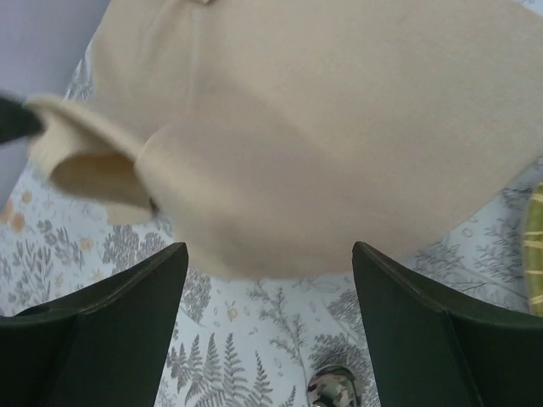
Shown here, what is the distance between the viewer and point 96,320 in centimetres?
7.4

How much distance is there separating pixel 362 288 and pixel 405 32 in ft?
0.764

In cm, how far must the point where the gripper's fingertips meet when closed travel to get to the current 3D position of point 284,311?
15.7

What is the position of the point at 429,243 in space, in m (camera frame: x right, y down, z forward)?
(0.118, 0.027, 0.248)

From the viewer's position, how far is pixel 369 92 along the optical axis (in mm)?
276

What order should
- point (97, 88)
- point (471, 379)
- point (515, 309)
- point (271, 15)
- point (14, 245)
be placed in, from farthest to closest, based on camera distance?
point (14, 245) → point (97, 88) → point (271, 15) → point (515, 309) → point (471, 379)

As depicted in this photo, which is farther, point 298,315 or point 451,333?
point 298,315

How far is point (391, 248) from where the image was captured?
25.8 centimetres

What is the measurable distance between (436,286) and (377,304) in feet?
0.085

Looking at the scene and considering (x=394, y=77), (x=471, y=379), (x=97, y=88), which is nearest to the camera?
(x=471, y=379)

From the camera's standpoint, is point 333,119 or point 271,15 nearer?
point 333,119

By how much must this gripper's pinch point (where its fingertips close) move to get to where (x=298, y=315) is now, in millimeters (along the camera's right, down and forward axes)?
(24, 73, 134)

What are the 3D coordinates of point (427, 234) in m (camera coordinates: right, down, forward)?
(0.117, 0.020, 0.249)

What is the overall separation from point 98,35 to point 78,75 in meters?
0.059

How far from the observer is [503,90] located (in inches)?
9.34

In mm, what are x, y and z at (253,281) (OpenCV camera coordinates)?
(-17, 67, 303)

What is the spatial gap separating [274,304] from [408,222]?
132 mm

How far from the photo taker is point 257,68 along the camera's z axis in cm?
32.1

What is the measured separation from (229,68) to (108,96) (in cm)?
17.2

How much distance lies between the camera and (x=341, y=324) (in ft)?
0.880

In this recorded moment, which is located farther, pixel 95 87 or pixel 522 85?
pixel 95 87

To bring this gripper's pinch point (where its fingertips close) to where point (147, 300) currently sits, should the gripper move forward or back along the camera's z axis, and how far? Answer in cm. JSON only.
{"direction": "back", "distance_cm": 4.6}

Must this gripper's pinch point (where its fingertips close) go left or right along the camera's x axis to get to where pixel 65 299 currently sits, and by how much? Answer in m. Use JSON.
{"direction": "left", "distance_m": 0.051}

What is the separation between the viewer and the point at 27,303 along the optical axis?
429 millimetres

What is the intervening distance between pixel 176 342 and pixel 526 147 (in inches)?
13.39

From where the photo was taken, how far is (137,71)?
0.387 metres

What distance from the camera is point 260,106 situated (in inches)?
12.44
